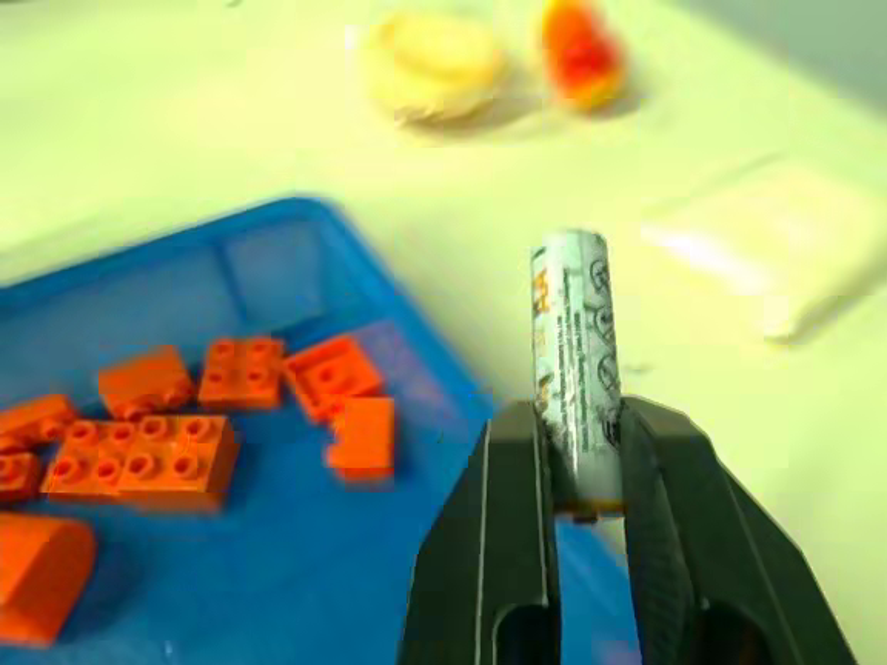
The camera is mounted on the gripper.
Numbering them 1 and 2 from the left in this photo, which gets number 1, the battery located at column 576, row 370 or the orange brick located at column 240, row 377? the orange brick
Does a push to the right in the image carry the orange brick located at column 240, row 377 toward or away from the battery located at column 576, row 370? toward
